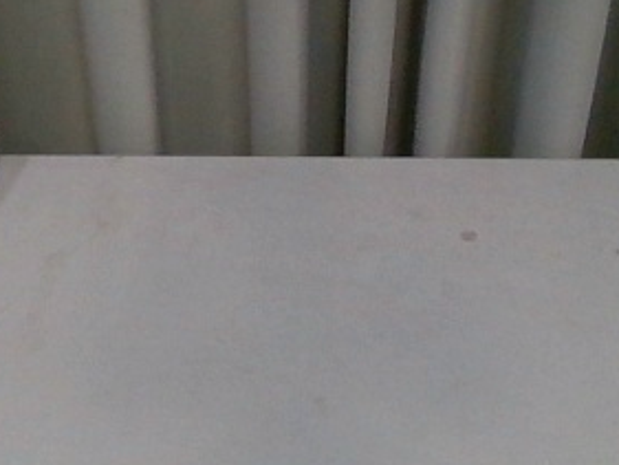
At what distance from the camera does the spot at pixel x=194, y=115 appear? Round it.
It's about 62 centimetres away.
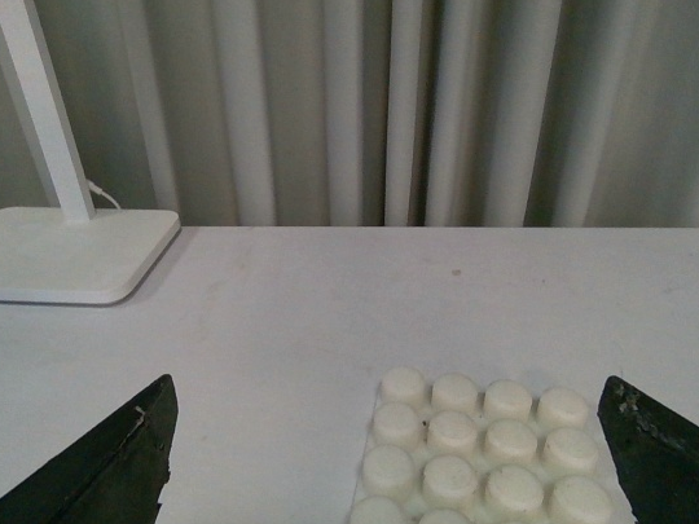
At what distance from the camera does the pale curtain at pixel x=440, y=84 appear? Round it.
It's about 52 centimetres away.
